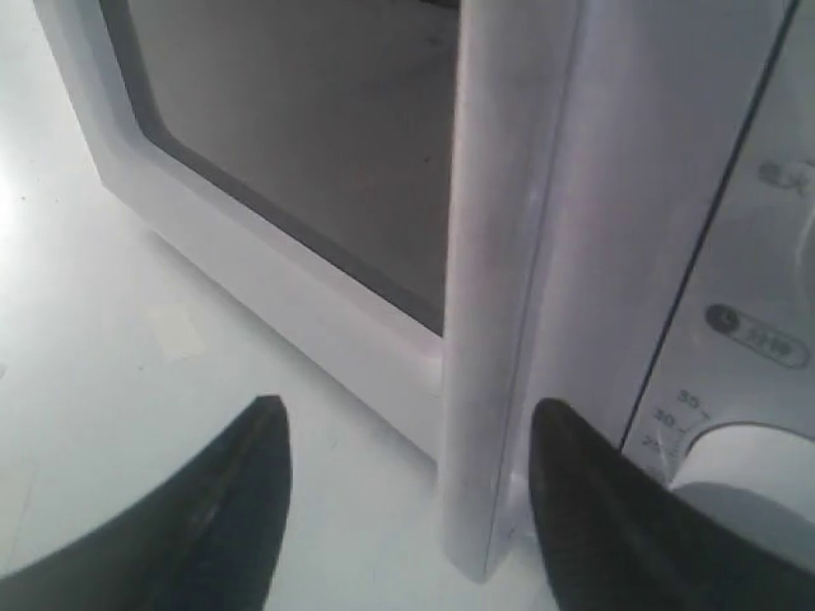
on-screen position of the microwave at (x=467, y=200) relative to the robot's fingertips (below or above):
above
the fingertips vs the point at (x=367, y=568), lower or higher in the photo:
higher
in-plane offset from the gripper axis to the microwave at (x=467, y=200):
right by 0.5 inches, up by 1.6 inches
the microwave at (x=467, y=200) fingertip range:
2.0 inches
